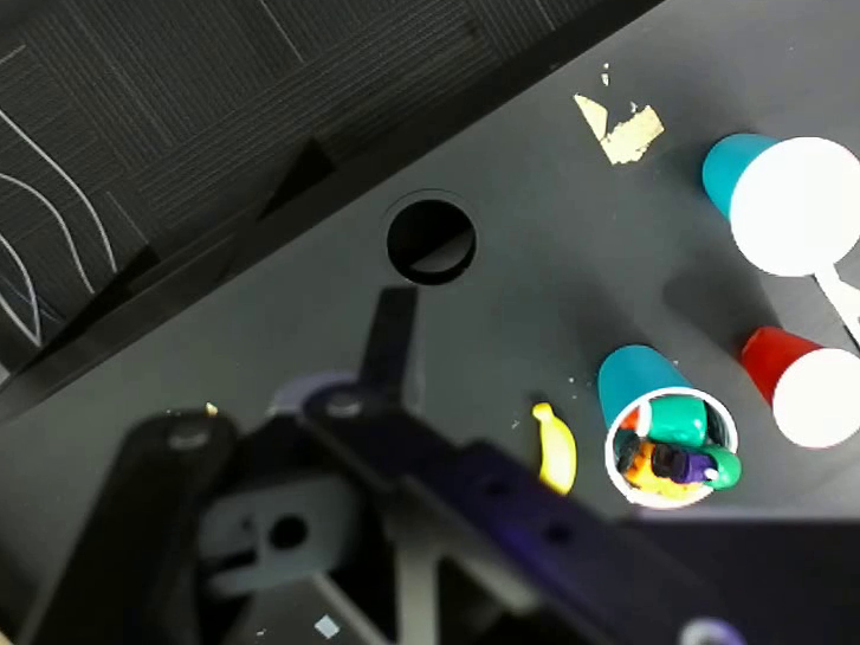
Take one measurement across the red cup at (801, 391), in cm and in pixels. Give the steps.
Real size ≈ 7.4 cm
Endpoints: (786, 437), (817, 345)
Apparent size = √((817 − 786)² + (437 − 345)²) = 97 px
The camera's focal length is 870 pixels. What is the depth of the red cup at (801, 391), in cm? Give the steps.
Depth = focal length × real size ÷ apparent size = 870 × 7.4 ÷ 97 = 66.4 cm
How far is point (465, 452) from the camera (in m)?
0.097
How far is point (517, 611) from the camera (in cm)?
8.0
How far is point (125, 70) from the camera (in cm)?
139.7
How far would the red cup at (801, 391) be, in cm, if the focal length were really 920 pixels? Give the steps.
Depth = focal length × real size ÷ apparent size = 920 × 7.4 ÷ 97 = 70.2 cm
